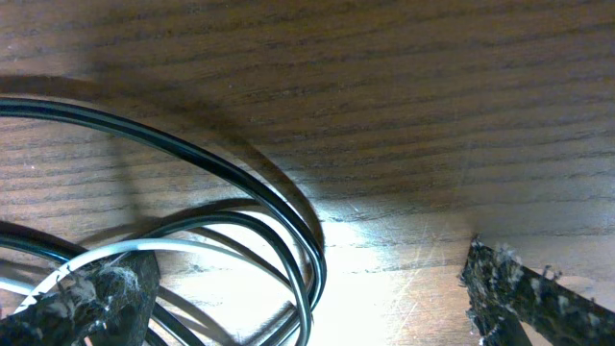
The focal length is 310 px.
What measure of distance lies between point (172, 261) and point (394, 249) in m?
0.066

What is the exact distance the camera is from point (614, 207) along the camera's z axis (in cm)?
8.8

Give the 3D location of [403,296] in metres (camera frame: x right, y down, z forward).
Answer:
(0.032, 0.041, 0.101)

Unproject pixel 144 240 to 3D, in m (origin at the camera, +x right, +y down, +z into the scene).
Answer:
(-0.046, 0.020, 0.089)

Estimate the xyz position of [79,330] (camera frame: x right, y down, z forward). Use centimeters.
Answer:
(-4.6, 3.3, 6.3)

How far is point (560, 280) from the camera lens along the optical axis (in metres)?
0.099

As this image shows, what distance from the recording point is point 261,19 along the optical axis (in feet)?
0.221

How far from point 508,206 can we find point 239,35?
0.084 m

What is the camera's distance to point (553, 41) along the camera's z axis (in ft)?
0.228

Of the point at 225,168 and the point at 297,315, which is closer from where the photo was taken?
the point at 225,168

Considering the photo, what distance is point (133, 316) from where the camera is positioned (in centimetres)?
8.3

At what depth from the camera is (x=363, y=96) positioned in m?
0.074

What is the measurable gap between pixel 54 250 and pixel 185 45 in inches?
2.89

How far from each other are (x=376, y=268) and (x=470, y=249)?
0.094ft

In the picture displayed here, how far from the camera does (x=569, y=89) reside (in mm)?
74

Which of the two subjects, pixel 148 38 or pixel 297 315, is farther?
pixel 297 315

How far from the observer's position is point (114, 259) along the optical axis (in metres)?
0.089

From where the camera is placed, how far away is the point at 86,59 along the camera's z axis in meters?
0.070

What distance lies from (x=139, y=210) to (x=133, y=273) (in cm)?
1.7

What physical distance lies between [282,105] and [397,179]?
0.036m
